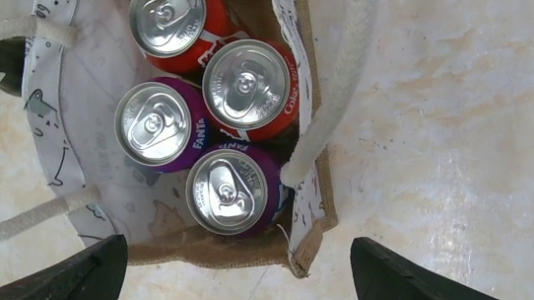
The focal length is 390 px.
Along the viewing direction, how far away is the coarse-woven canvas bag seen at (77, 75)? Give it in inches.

Roughly 10.7 inches.

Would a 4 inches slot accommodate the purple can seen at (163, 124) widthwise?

yes

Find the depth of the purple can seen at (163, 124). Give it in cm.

The purple can seen at (163, 124) sits about 24.8 centimetres away.

